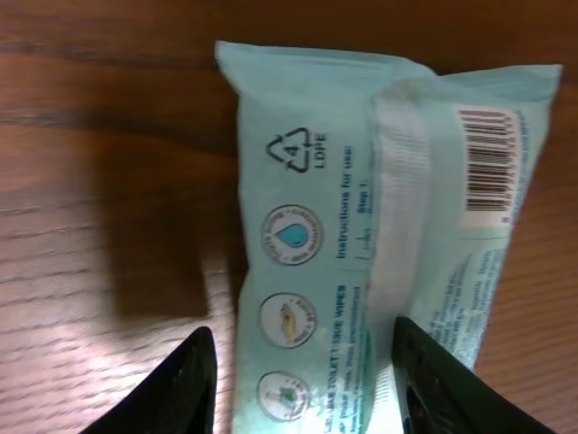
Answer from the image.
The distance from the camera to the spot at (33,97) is 88 millimetres.
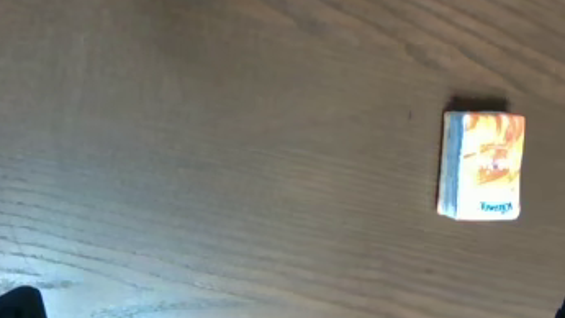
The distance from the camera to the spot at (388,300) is 383 millimetres.
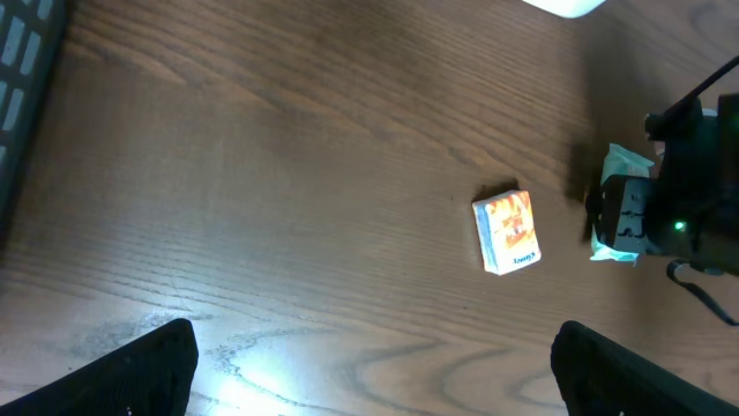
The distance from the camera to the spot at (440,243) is 376 millimetres.
